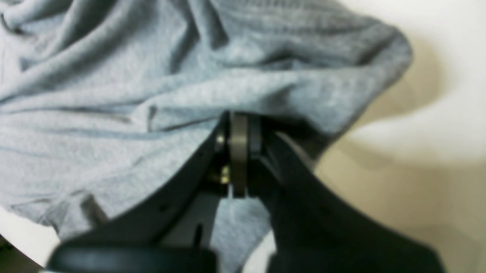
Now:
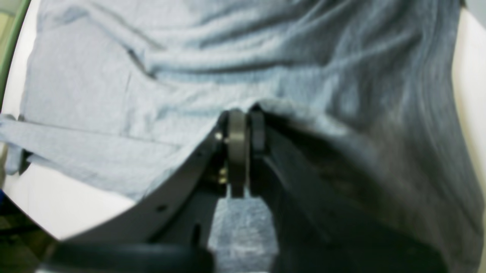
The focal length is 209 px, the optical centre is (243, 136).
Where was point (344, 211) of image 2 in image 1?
on the gripper
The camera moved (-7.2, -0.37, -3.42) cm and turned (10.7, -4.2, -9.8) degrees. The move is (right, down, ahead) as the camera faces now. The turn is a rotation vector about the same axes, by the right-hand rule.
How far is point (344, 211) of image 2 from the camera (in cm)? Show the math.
Same point in image 1: it moves with the camera, so can't triangulate
Depth by eye: about 5.6 cm
